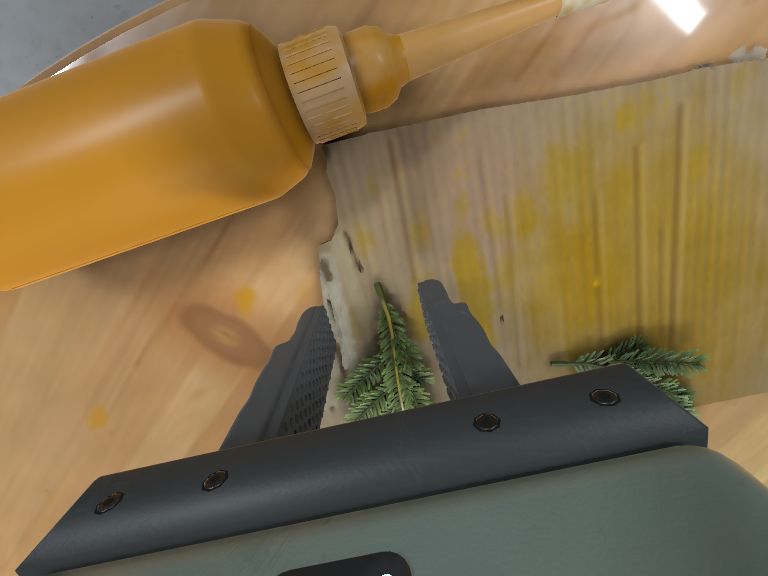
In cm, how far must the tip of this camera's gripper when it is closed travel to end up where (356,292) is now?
2.8

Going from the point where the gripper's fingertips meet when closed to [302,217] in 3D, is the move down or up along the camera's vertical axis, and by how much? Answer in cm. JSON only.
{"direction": "up", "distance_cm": 5.1}

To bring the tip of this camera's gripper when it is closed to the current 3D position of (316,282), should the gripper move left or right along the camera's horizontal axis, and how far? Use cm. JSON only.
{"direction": "left", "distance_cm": 3.4}

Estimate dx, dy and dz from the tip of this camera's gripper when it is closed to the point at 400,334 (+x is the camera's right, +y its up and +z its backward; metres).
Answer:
(0.013, -0.012, -0.022)

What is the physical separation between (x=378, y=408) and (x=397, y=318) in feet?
0.189

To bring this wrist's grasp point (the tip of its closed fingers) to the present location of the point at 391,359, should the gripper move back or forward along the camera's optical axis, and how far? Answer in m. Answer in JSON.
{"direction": "forward", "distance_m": 0.023}

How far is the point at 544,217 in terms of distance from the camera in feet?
0.650

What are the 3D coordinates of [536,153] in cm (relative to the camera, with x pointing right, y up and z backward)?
(7.7, 6.8, -18.8)

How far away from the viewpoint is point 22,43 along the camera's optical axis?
0.803 metres

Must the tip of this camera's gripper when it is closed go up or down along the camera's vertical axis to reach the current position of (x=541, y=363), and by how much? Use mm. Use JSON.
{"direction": "down", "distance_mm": 32}

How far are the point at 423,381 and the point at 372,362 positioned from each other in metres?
0.035

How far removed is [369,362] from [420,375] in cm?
3.1

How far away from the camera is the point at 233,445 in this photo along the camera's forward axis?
0.306 feet

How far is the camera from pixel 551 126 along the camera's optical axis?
0.184m

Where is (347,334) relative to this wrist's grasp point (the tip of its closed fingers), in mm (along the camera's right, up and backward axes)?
(-17, -13, -30)

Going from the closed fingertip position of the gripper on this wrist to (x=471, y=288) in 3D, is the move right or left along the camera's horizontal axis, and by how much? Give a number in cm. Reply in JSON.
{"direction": "right", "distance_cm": 5.4}

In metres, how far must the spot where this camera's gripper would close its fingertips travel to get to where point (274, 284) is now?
0.064

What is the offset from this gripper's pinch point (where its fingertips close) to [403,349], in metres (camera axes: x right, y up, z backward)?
(0.015, -0.021, -0.022)

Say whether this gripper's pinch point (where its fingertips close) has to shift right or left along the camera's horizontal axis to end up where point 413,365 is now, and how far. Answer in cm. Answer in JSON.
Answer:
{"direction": "right", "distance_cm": 2.1}

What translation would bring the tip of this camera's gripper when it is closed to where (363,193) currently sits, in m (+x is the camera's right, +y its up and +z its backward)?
(-0.007, 0.063, -0.006)
